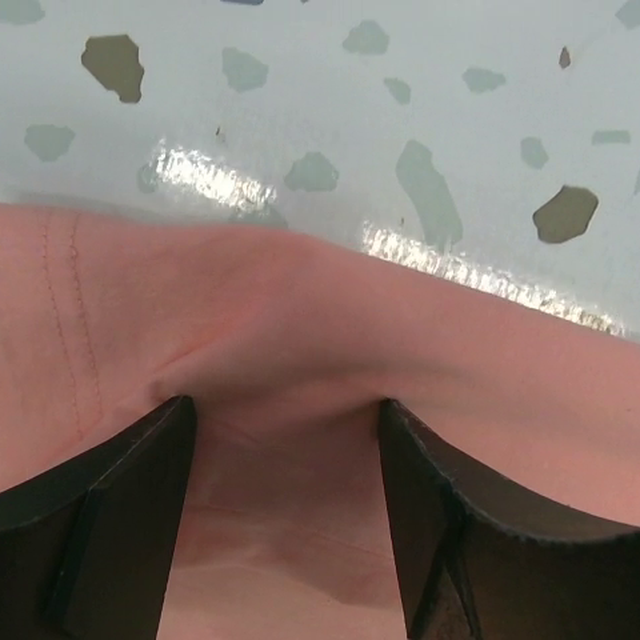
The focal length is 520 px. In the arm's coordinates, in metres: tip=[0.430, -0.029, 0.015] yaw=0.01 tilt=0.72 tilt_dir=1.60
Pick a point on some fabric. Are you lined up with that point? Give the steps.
Fabric: at (288, 332)
Going straight down, the gripper lands at: (285, 409)
Gap right in the image ≈ 0.001 m
Gap up in the image ≈ 0.023 m
Image right, in the arm's axes = (cos(yaw), sin(yaw)) = (cos(0.01), sin(0.01)) = (1.000, 0.010)
Image up, in the arm's axes = (-sin(yaw), cos(yaw)) = (-0.010, 1.000)
Move = gap right * image right + gap up * image up = 0.001 * (1.000, 0.010) + 0.023 * (-0.010, 1.000) = (0.001, 0.023) m
New position = tip + move = (0.430, -0.029) + (0.001, 0.023) = (0.431, -0.006) m
Length of the move = sqrt(0.001^2 + 0.023^2) = 0.023 m
Lined up (within 0.02 m)? 0.023 >= 0.02, so no
